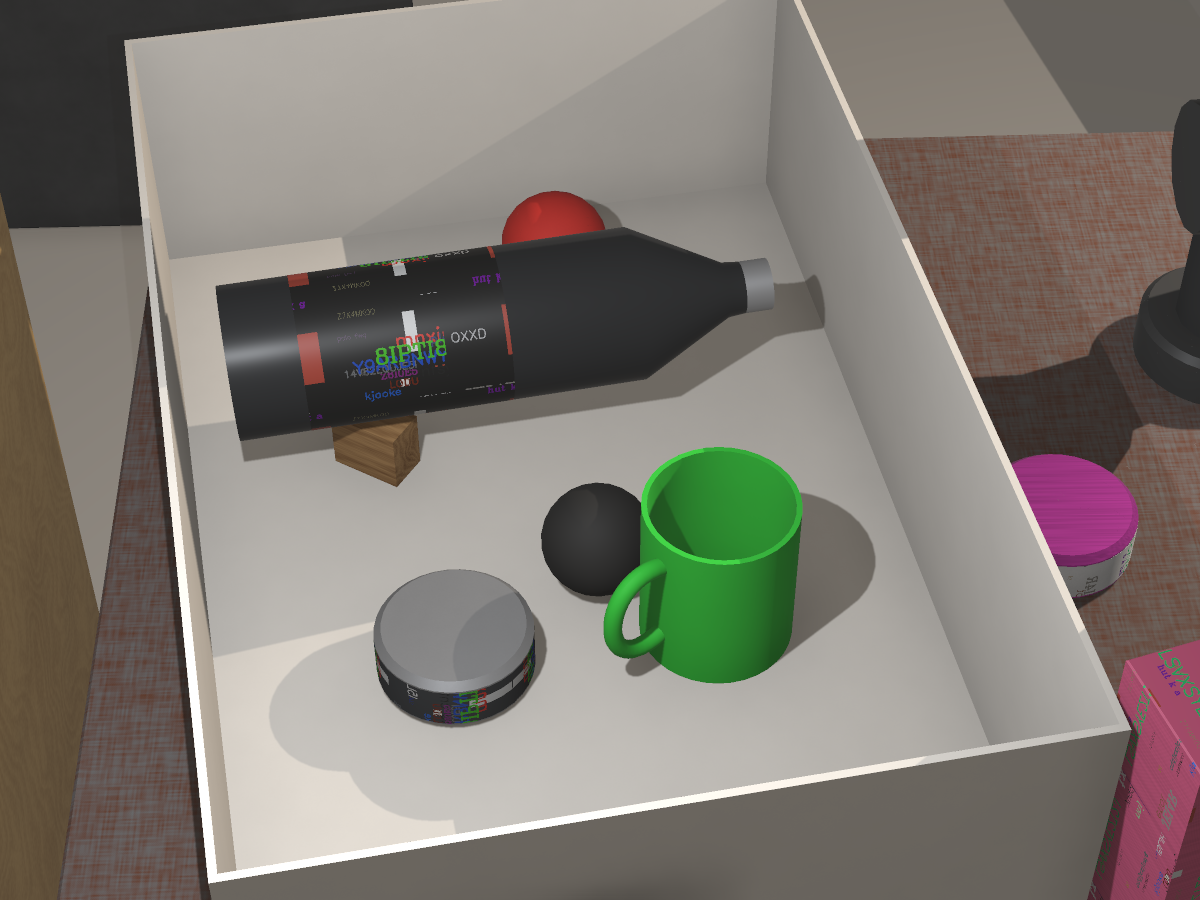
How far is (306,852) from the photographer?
1.173 metres

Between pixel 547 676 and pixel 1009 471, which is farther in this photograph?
pixel 547 676

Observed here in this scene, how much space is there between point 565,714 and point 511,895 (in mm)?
230

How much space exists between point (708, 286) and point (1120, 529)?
265 mm

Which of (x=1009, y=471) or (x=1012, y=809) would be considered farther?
(x=1009, y=471)

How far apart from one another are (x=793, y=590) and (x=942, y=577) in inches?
3.42

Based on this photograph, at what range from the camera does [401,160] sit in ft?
4.830

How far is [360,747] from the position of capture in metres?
1.219

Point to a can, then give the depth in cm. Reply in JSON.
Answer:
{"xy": [454, 646], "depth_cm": 122.1}

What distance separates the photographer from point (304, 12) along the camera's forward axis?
100.71 inches

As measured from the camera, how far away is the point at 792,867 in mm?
1040

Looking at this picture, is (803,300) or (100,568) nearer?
(803,300)

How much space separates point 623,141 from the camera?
1497 millimetres

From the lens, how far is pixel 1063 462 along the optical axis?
1.319 meters

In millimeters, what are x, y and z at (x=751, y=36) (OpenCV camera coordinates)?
(94, -258, 1459)

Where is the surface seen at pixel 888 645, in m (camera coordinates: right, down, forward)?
(0.156, 0.106, 1.267)

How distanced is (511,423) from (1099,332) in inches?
14.60

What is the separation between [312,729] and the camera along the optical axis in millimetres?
1227

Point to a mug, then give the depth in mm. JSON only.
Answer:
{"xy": [709, 597], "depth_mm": 1199}
